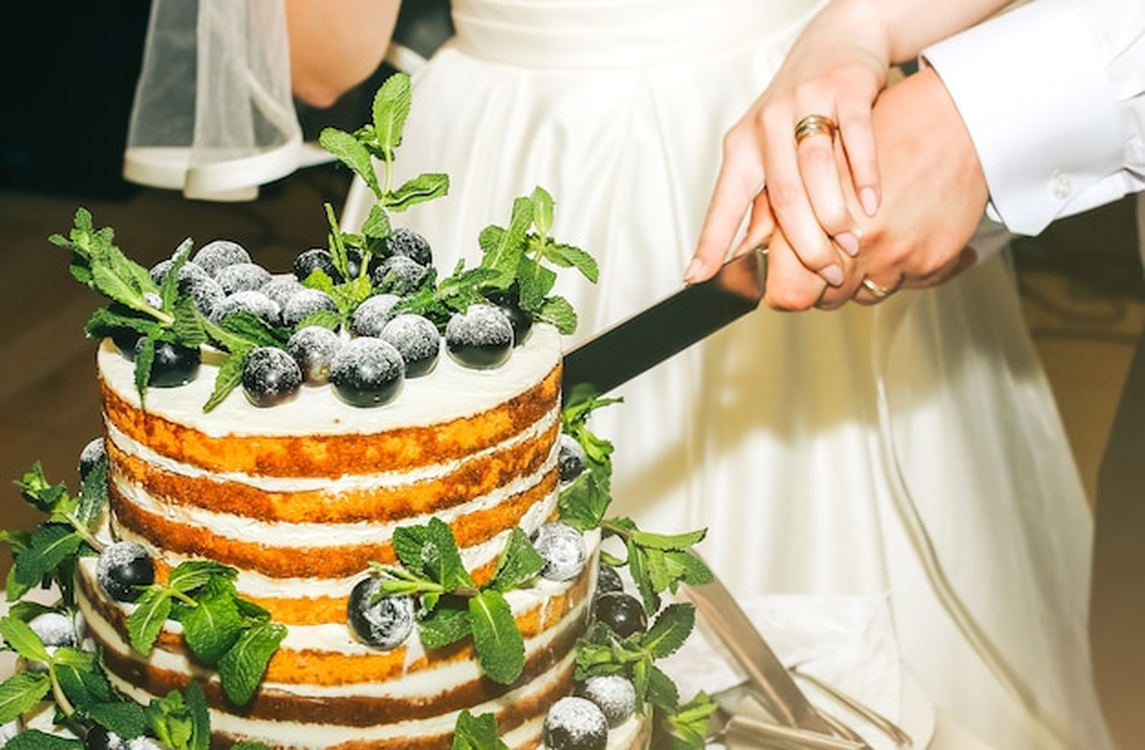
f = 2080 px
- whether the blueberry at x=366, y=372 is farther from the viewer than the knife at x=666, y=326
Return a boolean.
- False
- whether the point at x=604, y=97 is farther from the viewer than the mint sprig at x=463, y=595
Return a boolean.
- True
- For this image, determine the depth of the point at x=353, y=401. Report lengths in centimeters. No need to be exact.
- 67cm.
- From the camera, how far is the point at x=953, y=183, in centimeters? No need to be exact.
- 98cm.
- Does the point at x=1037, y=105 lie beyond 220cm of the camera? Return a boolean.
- False
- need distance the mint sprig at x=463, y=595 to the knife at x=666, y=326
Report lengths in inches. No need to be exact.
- 8in.
